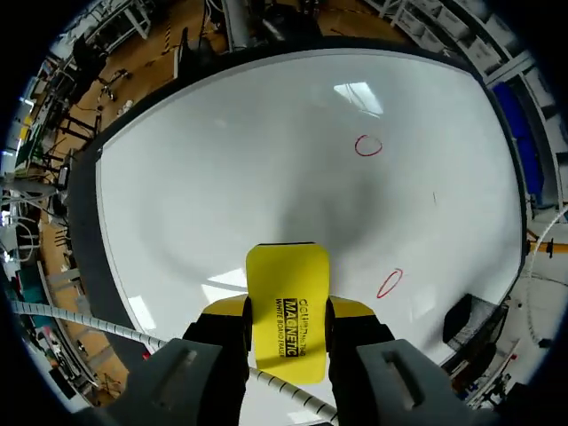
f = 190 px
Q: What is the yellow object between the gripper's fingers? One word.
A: Eraser
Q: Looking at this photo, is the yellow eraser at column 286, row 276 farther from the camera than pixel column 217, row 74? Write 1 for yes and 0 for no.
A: 0
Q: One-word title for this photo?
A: Whiteboard
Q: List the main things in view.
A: Whiteboard, magnetic eraser, gripper, red marks, striped cable, shelves
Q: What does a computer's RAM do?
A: Temporarily holds data in use
